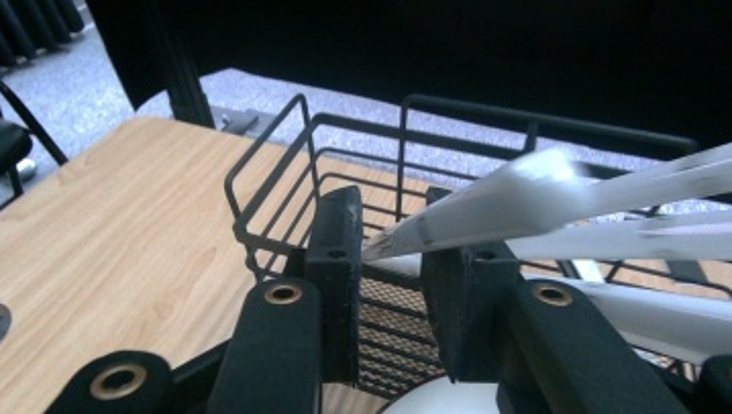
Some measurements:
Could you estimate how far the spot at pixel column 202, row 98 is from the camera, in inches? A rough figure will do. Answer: 55 in
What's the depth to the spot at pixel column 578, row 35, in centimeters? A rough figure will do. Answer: 98 cm
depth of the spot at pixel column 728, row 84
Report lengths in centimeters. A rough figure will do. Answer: 92 cm
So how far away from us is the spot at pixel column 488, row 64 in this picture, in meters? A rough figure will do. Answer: 1.11 m
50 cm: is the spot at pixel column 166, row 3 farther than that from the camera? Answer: yes
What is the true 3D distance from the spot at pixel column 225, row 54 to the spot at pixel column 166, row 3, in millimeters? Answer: 250 mm
